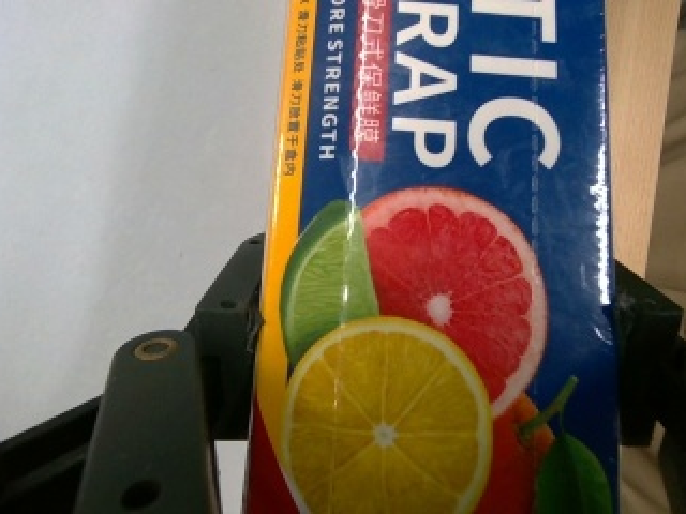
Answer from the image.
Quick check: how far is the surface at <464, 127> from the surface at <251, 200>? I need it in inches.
around 4.3 inches
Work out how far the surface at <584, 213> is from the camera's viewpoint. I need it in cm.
around 7.6 centimetres
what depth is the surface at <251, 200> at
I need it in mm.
around 175 millimetres
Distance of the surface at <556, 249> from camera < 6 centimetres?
no
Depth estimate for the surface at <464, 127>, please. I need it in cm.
around 7.9 centimetres
